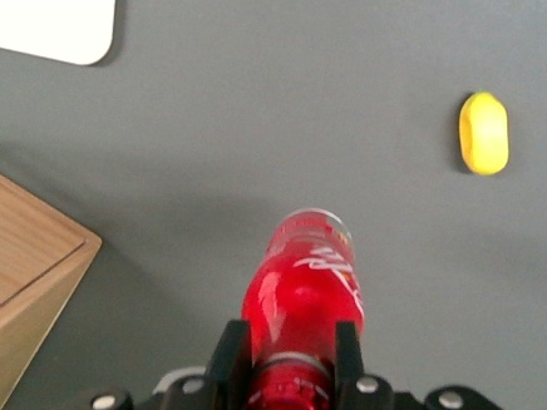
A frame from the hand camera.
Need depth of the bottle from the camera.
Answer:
around 16.9 centimeters
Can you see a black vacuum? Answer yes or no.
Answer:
no
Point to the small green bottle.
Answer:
no small green bottle visible
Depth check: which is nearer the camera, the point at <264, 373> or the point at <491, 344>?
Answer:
the point at <264, 373>
